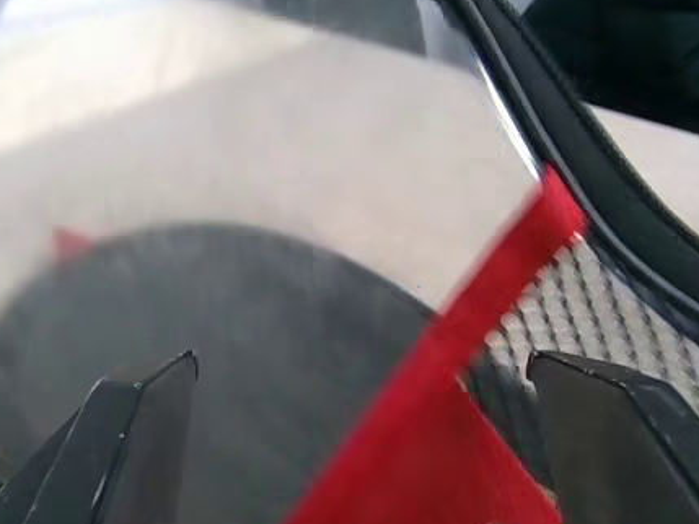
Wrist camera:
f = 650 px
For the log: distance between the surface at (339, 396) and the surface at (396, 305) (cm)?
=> 6.3
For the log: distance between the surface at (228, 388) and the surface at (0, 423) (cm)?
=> 7.4
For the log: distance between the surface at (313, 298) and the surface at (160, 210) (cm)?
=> 10.0
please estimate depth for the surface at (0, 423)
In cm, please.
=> 18.9
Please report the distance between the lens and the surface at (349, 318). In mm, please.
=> 265
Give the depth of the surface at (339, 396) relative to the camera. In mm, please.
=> 227
